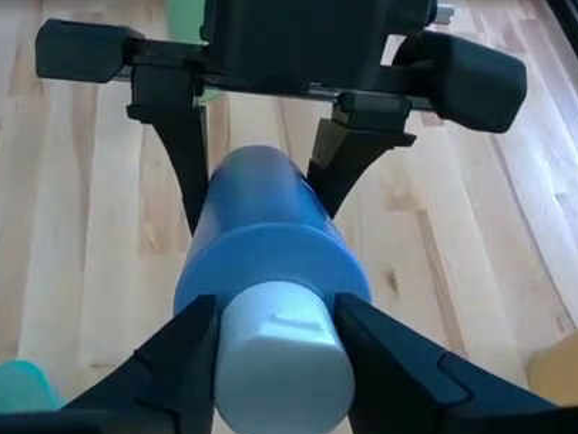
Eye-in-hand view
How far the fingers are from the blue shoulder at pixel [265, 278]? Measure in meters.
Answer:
0.010 meters
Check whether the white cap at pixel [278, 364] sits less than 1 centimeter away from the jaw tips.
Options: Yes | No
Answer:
No
